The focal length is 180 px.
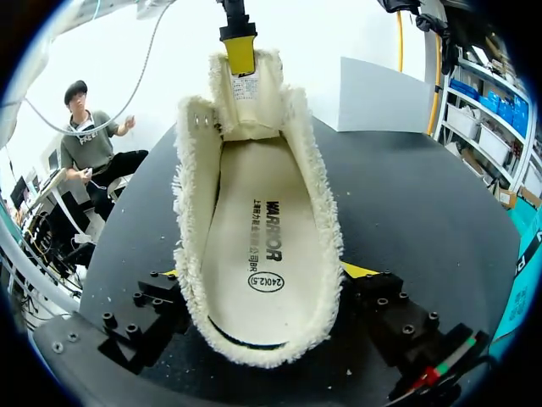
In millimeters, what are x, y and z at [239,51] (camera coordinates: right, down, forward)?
(-26, -114, 98)

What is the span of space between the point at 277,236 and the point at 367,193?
0.12 metres

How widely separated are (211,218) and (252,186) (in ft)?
0.13

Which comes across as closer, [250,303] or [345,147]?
[250,303]

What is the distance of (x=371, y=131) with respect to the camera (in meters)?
0.30

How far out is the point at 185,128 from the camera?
0.08 meters

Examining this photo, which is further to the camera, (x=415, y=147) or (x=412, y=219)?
(x=415, y=147)

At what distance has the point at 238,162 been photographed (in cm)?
14.6

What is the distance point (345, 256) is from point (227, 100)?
15.4 cm

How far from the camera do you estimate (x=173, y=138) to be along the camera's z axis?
351mm

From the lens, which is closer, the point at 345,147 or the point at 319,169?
the point at 319,169

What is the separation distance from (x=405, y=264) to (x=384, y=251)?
0.075ft

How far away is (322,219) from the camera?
0.08 metres

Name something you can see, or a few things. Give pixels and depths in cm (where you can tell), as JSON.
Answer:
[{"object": "single insole", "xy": [258, 246], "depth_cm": 9.7}, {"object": "tongue", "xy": [246, 94]}]

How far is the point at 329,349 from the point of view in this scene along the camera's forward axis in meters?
0.07

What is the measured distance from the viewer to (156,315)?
0.155 ft

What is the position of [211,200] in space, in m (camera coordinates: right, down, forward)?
(-0.041, -0.001, 0.113)

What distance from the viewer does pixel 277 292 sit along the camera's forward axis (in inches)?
2.98
